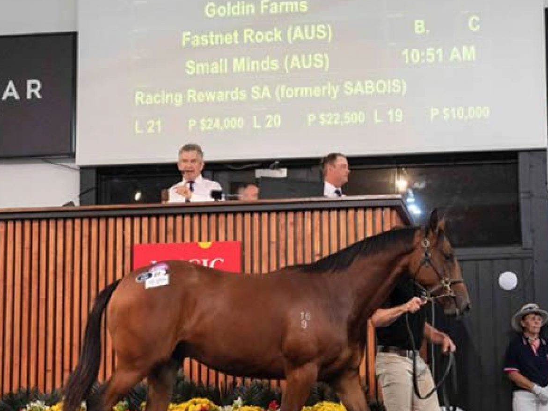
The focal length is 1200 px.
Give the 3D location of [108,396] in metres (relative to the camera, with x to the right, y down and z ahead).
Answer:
(-0.97, 1.13, 7.07)

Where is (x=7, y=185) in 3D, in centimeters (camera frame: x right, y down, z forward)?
(-267, -20, 1214)

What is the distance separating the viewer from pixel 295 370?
22.9 feet

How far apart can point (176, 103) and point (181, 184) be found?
8.13 ft

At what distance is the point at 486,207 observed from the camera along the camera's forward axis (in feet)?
37.4

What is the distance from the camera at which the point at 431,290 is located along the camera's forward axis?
713 cm

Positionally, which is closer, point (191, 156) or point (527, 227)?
point (191, 156)

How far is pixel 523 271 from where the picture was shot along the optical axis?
36.9 feet

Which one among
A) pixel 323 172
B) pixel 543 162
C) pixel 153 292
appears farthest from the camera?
pixel 543 162

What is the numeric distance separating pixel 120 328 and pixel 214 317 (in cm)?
56

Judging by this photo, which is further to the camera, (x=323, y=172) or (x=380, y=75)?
(x=380, y=75)

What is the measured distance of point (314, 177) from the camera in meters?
11.5

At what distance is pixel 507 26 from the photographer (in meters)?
11.3

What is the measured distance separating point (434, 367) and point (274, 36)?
3.69 m

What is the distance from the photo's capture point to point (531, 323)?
10705 millimetres

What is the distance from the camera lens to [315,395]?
790 centimetres

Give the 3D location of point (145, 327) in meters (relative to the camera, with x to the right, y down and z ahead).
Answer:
(-0.76, 0.72, 7.12)

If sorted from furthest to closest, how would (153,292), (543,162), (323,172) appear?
(543,162)
(323,172)
(153,292)

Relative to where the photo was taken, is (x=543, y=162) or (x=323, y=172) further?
(x=543, y=162)

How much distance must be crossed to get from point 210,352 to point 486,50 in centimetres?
527

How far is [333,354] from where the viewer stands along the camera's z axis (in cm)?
699

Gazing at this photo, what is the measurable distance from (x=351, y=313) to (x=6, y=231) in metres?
2.85

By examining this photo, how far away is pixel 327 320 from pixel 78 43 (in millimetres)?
5939
